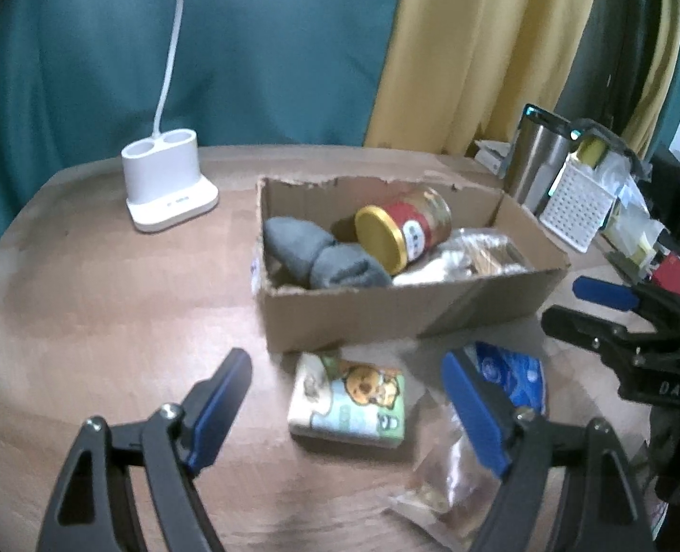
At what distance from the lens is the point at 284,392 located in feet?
0.54

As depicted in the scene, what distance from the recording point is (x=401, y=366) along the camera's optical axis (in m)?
0.19

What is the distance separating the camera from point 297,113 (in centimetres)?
41.3

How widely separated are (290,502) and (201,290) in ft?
0.54

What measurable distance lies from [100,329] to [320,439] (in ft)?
0.60

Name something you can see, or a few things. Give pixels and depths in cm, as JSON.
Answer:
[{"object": "cartoon-printed tissue pack", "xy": [349, 405], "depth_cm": 14.3}, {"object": "cardboard box", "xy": [394, 312], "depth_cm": 16.4}, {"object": "wooden table", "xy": [107, 303], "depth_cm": 18.3}]

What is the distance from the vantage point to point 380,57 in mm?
361

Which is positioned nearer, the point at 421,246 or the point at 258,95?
the point at 421,246

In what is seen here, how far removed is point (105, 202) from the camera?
275mm

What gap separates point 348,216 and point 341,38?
0.31 metres

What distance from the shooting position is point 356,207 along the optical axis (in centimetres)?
24.8

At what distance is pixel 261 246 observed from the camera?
0.16 meters

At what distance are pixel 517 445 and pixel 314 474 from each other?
0.12m

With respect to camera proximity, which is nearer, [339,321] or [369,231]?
[339,321]

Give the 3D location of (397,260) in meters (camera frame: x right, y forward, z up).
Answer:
(0.041, 0.205, 0.011)

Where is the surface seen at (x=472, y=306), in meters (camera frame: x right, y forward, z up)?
(0.092, 0.186, -0.021)

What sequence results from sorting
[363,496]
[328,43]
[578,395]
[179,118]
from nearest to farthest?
[363,496]
[578,395]
[328,43]
[179,118]

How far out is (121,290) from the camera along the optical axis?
0.19 m
